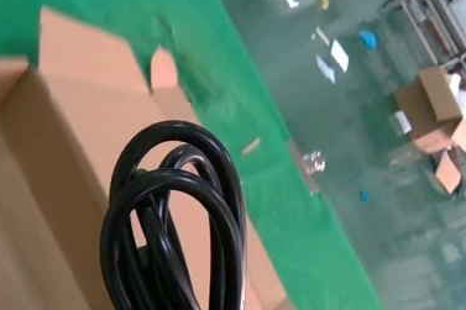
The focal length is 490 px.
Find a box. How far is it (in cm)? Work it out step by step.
Position in the image: (433, 134)
Endpoints: (413, 81), (450, 147)
Size in the image = √((450 − 413)² + (147 − 81)²) = 76 px
True size ≈ 59.4 cm
Distance = focal length × true size / size in the image = 490 × 59.4 / 76 = 383.0 cm
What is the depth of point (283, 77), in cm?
269.8
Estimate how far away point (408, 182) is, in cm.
366.7
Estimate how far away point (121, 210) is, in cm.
12.9
